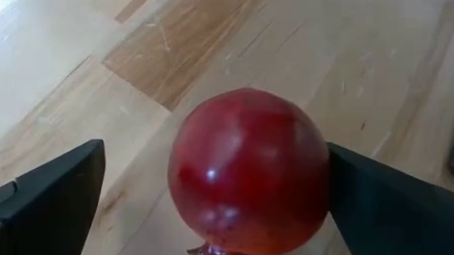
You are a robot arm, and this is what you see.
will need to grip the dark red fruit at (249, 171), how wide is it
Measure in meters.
0.047 meters.
